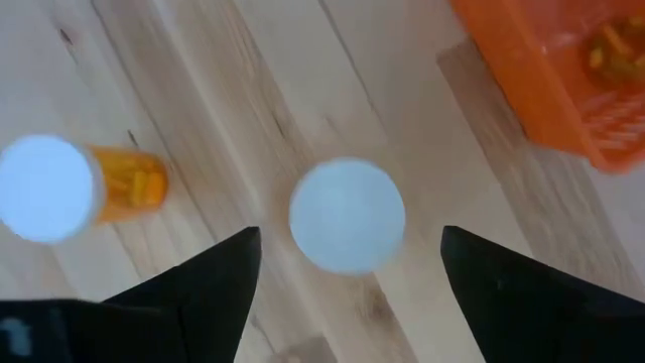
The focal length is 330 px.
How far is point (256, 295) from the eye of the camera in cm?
19.8

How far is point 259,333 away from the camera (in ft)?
0.652

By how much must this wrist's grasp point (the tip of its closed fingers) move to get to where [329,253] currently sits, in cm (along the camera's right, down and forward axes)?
(-0.8, 0.8, 1.8)

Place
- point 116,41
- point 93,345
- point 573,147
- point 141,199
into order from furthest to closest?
point 116,41 → point 141,199 → point 573,147 → point 93,345

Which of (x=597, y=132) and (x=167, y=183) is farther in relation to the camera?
(x=167, y=183)

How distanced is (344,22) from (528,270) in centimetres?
16.6

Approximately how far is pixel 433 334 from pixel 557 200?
106 millimetres

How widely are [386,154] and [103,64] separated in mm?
181

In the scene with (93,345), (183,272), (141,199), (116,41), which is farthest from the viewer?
(116,41)

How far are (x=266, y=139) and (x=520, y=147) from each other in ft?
0.481

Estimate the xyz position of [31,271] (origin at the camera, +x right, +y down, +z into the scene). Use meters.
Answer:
(-0.187, 0.055, 0.206)

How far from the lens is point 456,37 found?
0.185 metres

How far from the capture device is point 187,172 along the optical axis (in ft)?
0.647

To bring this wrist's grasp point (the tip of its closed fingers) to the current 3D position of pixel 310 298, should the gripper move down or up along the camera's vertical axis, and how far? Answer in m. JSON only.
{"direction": "down", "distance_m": 0.050}

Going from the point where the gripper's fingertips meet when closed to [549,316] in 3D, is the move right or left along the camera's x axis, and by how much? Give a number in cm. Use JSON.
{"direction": "right", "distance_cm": 3.2}

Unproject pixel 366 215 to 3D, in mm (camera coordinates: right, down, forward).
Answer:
(16, 12, 126)

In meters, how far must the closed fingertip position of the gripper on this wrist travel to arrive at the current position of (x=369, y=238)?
0.019

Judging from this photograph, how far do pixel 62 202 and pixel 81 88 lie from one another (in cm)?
10.2

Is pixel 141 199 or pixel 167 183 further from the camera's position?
pixel 167 183

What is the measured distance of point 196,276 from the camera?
0.071m

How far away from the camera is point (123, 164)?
0.161 m

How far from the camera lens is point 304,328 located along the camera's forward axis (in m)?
0.197

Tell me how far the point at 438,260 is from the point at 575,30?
0.150 metres

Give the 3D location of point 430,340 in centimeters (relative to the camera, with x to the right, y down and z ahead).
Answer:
(6.3, 9.2, 19.3)

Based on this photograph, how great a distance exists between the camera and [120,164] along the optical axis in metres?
0.159

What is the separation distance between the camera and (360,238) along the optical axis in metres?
0.127
